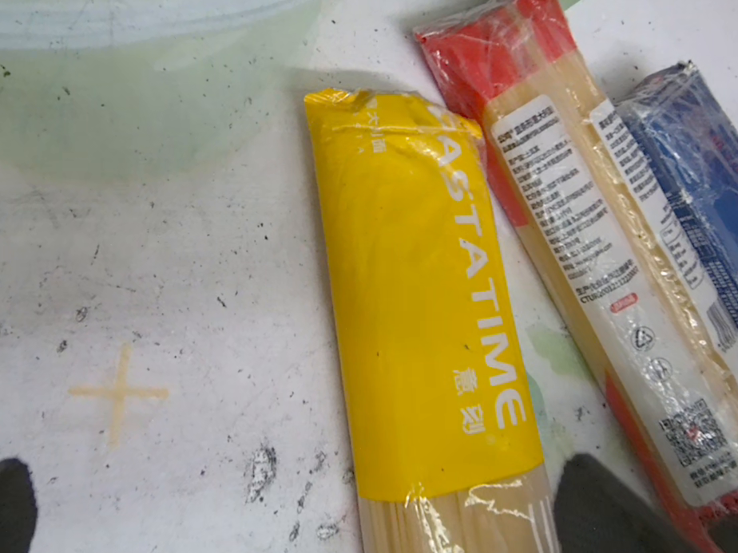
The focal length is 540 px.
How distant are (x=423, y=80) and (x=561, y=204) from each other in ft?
0.282

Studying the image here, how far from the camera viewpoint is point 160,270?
0.200 m

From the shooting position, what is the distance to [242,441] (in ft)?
0.694

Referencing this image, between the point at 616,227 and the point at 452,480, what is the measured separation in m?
0.135

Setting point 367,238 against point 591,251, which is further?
point 591,251

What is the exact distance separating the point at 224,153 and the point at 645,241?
0.202 m

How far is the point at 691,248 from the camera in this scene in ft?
0.946

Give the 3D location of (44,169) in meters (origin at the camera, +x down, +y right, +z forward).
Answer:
(-0.037, -0.120, 0.182)

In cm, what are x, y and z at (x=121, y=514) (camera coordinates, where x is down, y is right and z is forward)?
(7.4, -8.5, 18.8)

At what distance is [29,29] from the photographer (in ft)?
0.595

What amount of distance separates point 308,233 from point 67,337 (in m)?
0.101

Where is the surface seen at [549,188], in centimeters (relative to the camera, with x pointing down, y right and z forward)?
(-4.0, 8.2, 26.0)

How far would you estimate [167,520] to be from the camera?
0.196 m

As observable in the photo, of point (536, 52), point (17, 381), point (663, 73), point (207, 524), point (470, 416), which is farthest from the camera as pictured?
point (663, 73)

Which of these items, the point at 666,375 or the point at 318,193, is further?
the point at 666,375

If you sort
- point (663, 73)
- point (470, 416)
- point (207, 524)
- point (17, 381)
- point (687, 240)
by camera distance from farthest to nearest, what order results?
point (663, 73) > point (687, 240) > point (470, 416) > point (207, 524) > point (17, 381)

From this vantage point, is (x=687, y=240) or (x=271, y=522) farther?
(x=687, y=240)

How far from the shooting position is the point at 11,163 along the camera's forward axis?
0.176m

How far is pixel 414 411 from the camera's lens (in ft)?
0.707

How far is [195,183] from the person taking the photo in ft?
0.685

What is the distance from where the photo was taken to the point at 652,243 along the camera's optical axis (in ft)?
0.912

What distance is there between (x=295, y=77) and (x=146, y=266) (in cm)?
10.3

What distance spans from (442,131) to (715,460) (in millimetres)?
190
